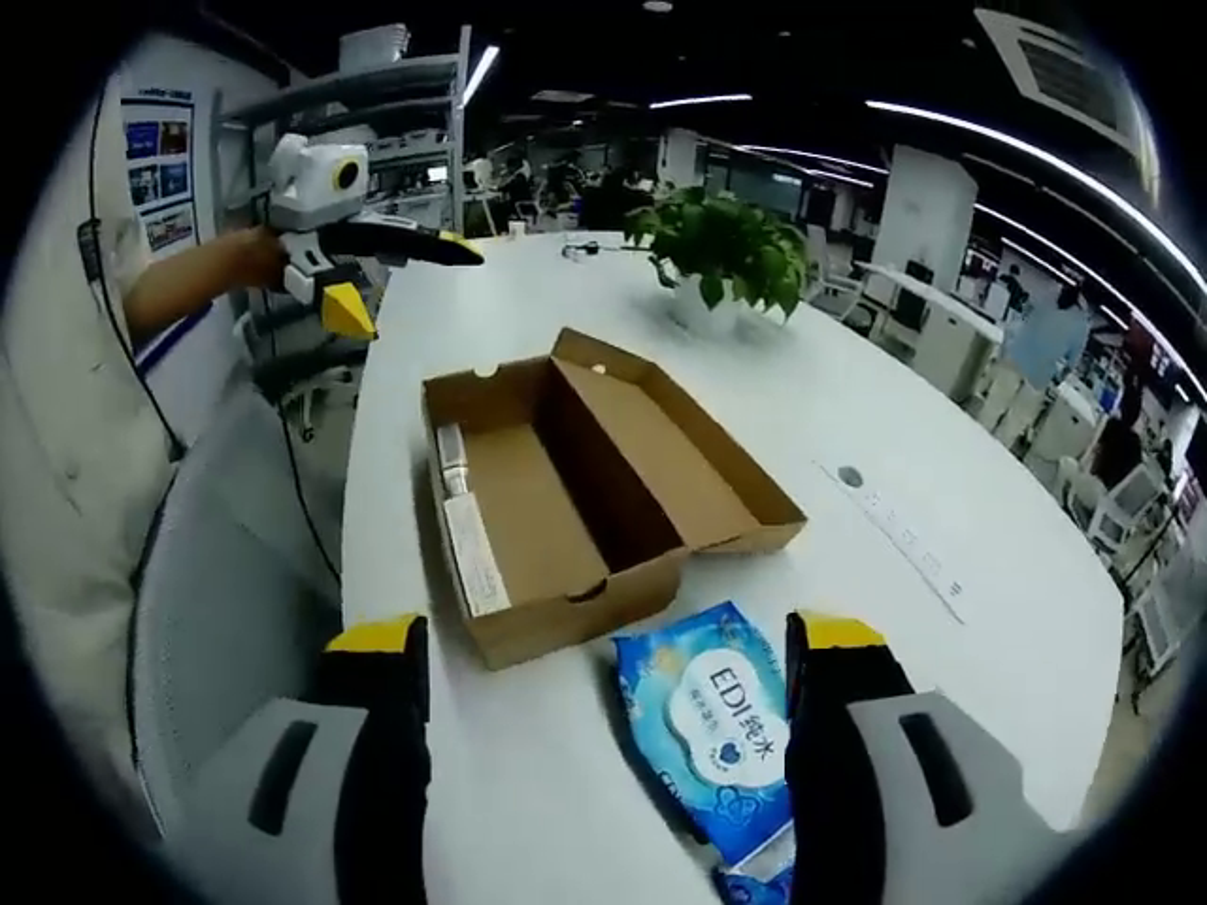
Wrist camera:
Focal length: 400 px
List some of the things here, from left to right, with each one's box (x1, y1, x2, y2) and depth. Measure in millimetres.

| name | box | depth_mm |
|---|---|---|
| brown cardboard box | [422, 330, 805, 667] | 381 |
| white small box | [443, 492, 509, 618] | 252 |
| blue wet wipes pack | [613, 601, 794, 903] | 222 |
| green potted plant | [624, 187, 811, 334] | 612 |
| white office chair | [802, 224, 864, 322] | 2702 |

